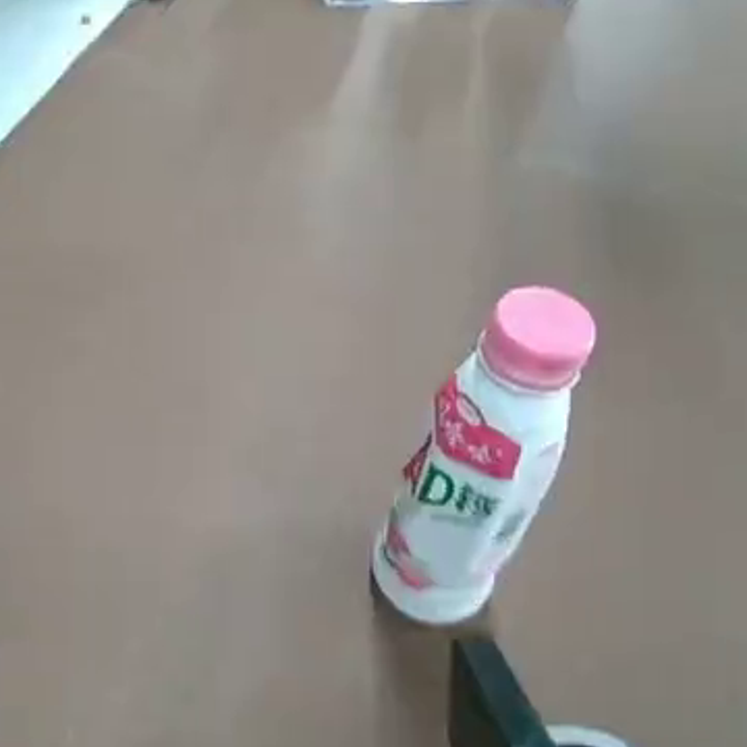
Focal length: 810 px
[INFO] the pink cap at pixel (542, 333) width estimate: 3.9 centimetres
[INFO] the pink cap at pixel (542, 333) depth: 30.4 centimetres
